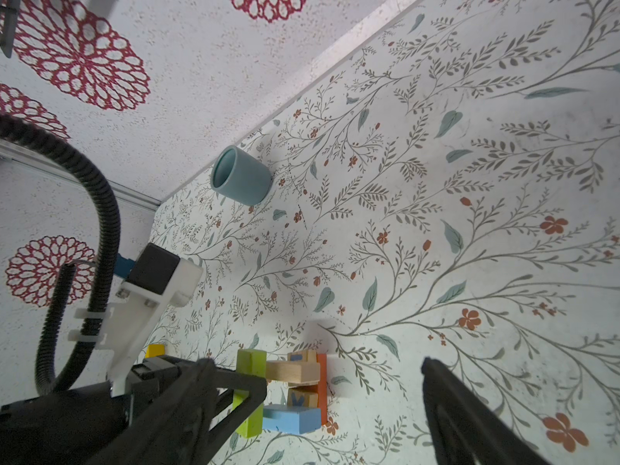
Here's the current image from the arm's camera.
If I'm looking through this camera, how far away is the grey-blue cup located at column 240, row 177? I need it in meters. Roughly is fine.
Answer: Its depth is about 0.41 m.
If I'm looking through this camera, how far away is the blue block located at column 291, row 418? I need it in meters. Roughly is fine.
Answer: Its depth is about 0.22 m.
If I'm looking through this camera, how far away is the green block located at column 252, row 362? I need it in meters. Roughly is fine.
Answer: Its depth is about 0.24 m.
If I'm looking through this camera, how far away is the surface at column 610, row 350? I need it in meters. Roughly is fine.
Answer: Its depth is about 0.15 m.
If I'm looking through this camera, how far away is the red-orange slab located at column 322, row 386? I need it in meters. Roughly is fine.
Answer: Its depth is about 0.27 m.
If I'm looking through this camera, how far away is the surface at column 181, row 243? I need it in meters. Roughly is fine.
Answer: Its depth is about 0.63 m.
